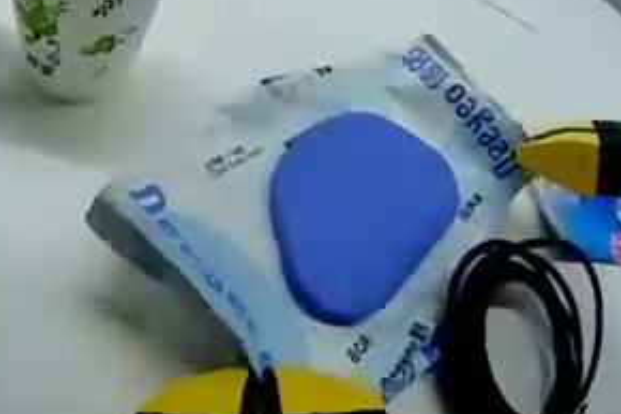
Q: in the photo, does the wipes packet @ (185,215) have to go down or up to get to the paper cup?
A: up
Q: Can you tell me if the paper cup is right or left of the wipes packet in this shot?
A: left
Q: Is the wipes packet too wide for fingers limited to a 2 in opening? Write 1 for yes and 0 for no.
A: 1
